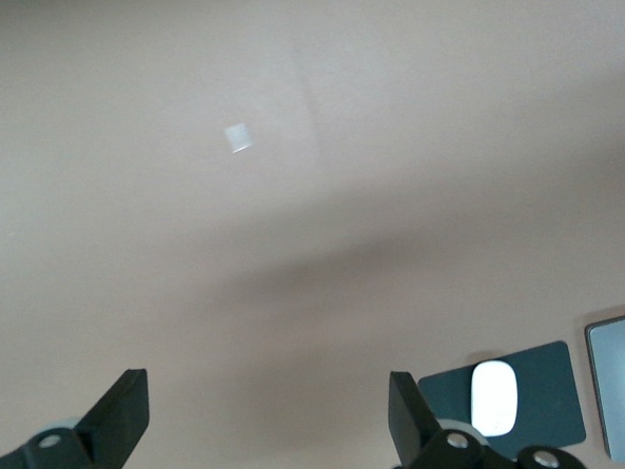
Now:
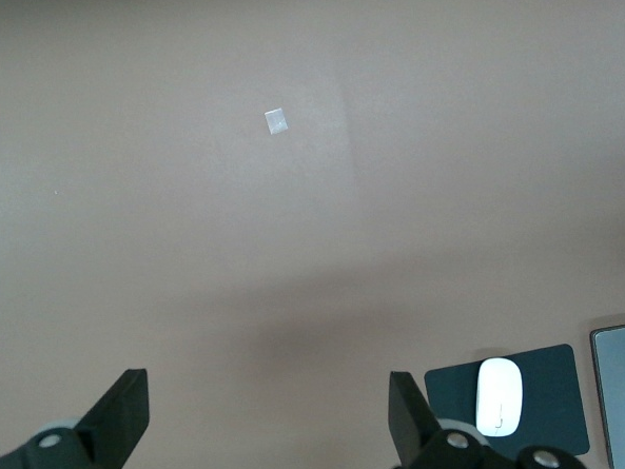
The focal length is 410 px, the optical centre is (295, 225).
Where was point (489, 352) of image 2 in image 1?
[482, 355]
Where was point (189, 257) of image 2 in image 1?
[164, 288]
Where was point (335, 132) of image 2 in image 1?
[303, 143]
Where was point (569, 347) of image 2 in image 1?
[563, 343]
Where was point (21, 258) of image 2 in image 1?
out of view
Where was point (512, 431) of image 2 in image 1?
[509, 430]
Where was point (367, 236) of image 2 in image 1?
[347, 251]
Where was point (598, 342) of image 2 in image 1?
[593, 337]
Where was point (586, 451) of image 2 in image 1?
[583, 441]
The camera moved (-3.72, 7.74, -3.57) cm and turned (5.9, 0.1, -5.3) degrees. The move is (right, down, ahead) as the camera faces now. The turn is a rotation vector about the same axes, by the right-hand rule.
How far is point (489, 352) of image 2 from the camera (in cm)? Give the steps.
Same point in image 1: (482, 355)
Lens distortion: small
Corrected for the turn = (482, 355) rotated by (-5.9, -0.1, 5.3) degrees = (474, 421)
Shift in y = 421 − 352 = 69 px
Pixels from centre = 421 − 225 = 196 px
Depth = (focal length × move down − pixels from centre × move ahead) / shift = (410 × 7.74 − 196 × (-3.57)) / 69 = (3173.4 − (-699.72)) / 69 = 3873.12 / 69 = 56.1 cm
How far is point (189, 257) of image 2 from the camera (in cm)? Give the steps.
Same point in image 1: (164, 288)
Lens distortion: small
Corrected for the turn = (164, 288) rotated by (-5.9, -0.1, 5.3) degrees = (153, 319)
Shift in y = 319 − 257 = 62 px
Pixels from centre = 319 − 225 = 94 px
Depth = (focal length × move down − pixels from centre × move ahead) / shift = (410 × 7.74 − 94 × (-3.57)) / 62 = (3173.4 − (-335.58)) / 62 = 3508.98 / 62 = 56.6 cm
